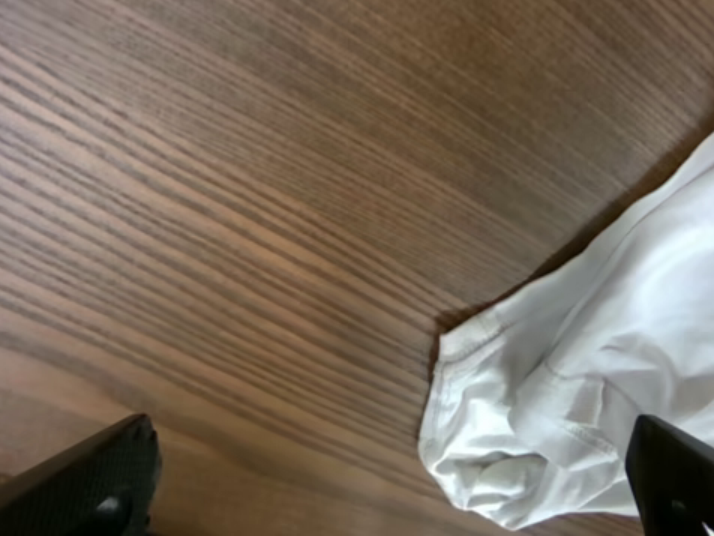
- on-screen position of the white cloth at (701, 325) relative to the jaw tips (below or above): above
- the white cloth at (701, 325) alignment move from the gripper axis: right: 0.13 metres / down: 0.04 metres
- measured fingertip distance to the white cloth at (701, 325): 0.18 metres
